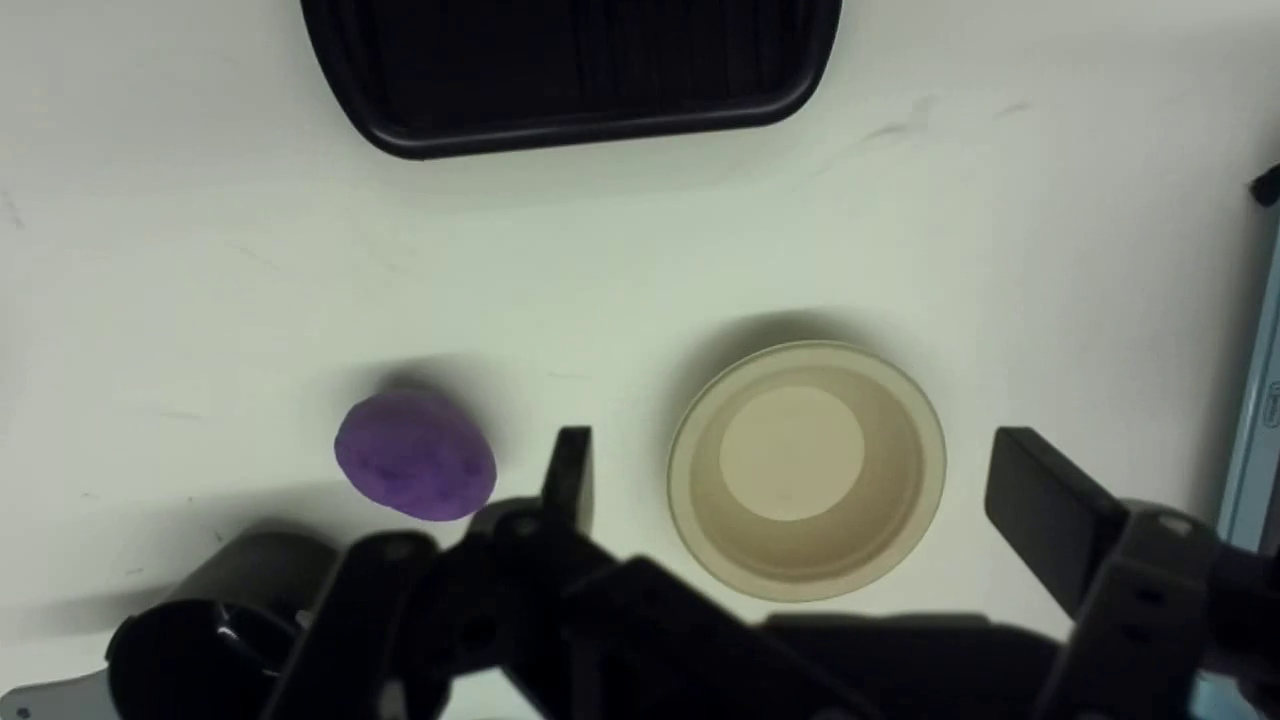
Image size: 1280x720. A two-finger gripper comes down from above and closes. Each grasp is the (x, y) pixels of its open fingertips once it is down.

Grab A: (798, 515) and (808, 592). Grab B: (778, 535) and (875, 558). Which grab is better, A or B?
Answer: A

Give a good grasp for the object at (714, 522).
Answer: [[764, 325], [779, 394]]

